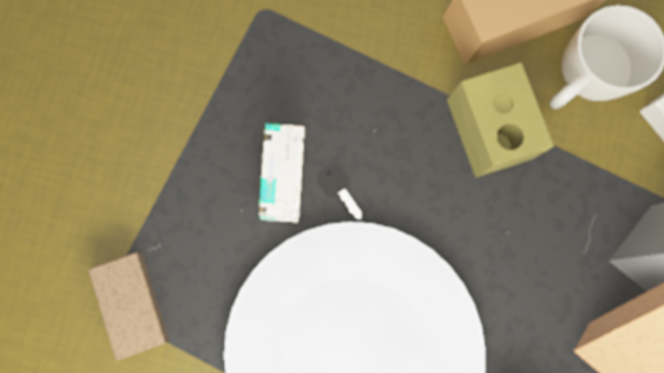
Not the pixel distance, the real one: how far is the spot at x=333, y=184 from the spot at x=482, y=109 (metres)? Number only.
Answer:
0.142
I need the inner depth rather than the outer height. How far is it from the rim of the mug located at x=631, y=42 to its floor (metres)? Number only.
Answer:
0.056
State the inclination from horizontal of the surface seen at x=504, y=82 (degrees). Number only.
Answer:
0
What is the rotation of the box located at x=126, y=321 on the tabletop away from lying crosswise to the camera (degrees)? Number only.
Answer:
70
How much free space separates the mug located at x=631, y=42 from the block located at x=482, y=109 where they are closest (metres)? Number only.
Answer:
0.022
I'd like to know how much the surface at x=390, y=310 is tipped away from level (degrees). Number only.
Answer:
0
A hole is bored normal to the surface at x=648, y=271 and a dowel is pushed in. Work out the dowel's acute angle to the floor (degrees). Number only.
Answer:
0
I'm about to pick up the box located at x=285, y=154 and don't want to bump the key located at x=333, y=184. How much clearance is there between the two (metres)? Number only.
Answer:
0.014
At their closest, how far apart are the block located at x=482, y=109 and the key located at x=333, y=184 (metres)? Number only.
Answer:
0.105
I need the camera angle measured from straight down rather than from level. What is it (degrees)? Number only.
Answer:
8
